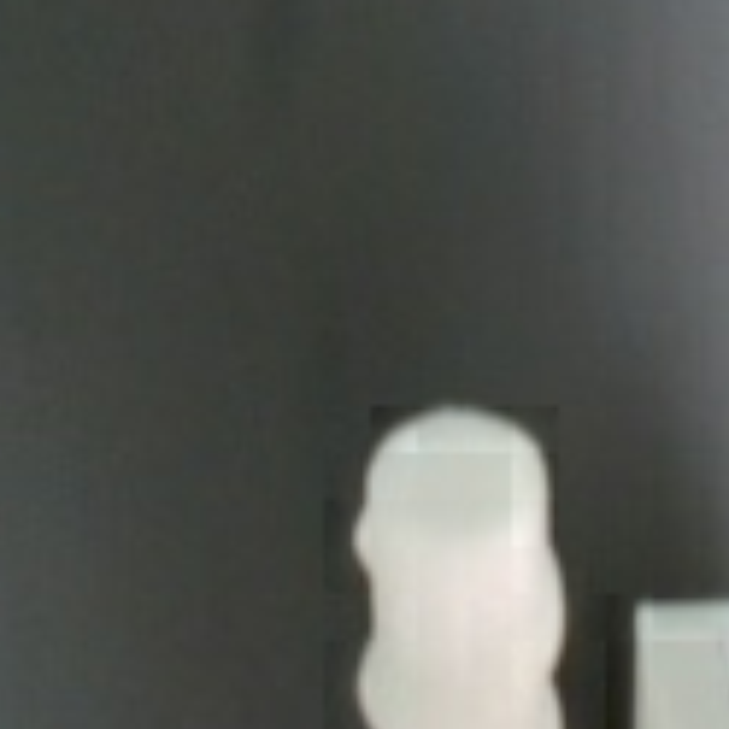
### Check: the point at (402, 279) nearer than 9 cm to camera? (yes/no)
no

### Camera-to-point at (173, 602) range, in centimetres?
15 cm

### Distance of the point at (520, 261) from camera < 8 cm? (yes/no)
no

### I'd like the distance from the camera to the point at (343, 614). Give it in centimetres.
15 cm

